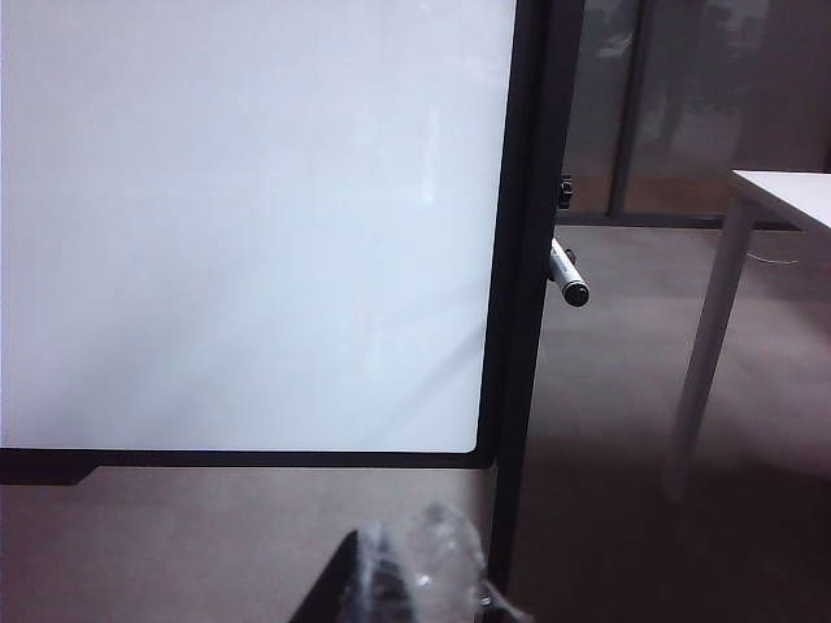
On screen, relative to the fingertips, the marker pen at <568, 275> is higher.
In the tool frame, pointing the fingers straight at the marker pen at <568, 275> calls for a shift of 4.0 inches right and 4.3 inches down.
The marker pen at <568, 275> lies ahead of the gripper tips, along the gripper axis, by 11.6 inches.
